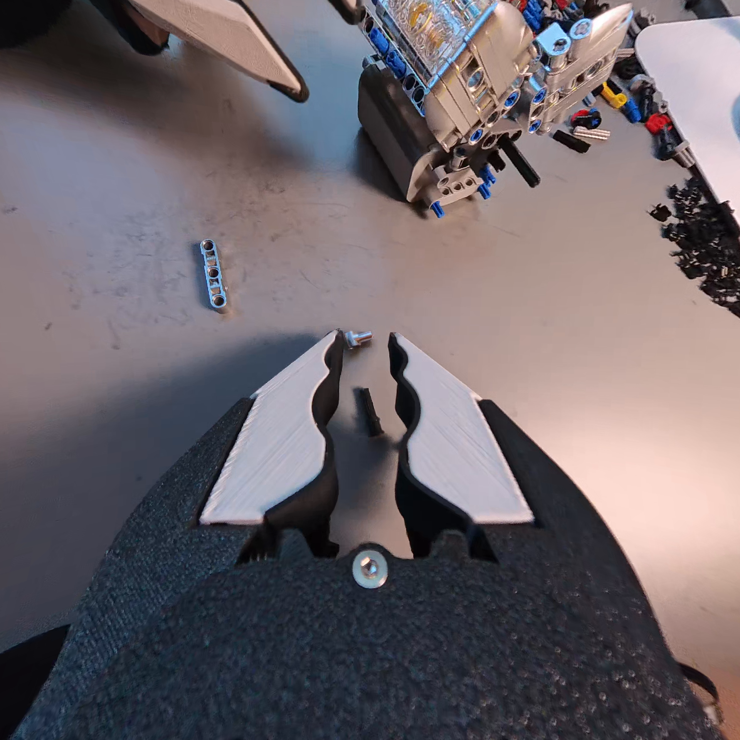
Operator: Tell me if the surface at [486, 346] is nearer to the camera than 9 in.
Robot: yep
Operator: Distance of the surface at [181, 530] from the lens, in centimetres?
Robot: That's 6.1 cm.
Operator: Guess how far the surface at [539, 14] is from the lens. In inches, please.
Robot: The camera is 8.9 in from the surface at [539, 14].
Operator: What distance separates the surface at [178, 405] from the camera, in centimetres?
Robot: 15.1 cm from the camera.
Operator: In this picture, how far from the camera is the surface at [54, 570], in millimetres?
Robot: Around 132 mm.
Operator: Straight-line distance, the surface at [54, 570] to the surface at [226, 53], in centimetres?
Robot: Looks like 22.0 cm.
